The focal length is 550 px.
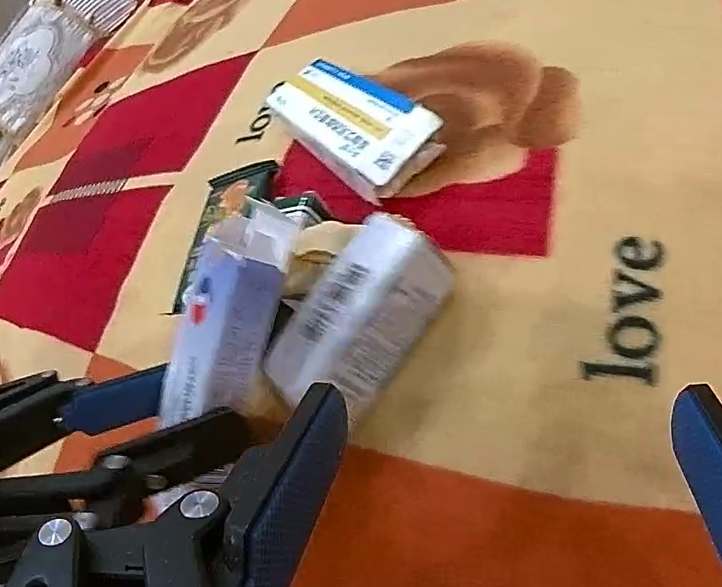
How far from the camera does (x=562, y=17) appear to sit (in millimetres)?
251

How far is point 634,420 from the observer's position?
14.6cm

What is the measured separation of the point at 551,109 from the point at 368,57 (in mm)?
140

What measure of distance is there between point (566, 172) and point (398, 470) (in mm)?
131

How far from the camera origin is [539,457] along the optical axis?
157 mm

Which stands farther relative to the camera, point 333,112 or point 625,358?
point 333,112

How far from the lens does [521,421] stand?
166mm

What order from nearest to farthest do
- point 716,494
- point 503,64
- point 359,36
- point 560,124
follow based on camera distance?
1. point 716,494
2. point 560,124
3. point 503,64
4. point 359,36

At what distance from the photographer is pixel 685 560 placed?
0.119 m

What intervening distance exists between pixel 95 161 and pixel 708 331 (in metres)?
0.508

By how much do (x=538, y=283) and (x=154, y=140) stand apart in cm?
35.1

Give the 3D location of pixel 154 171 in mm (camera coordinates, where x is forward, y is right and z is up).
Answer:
(384, -159, 86)

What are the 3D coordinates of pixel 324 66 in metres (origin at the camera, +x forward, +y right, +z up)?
(0.298, -0.026, 0.129)

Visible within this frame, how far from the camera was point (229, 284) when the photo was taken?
16.8cm

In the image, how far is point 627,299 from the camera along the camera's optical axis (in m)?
0.165

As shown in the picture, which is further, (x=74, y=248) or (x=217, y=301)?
(x=74, y=248)

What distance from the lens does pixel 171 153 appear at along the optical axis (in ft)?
1.263

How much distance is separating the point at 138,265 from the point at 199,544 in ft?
0.936

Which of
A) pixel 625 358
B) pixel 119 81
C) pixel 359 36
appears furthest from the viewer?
pixel 119 81

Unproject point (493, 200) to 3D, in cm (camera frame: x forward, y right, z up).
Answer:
(21.4, 5.3, 3.8)

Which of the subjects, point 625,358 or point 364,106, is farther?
point 364,106

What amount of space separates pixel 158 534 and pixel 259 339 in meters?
0.103

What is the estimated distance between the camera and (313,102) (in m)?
0.279
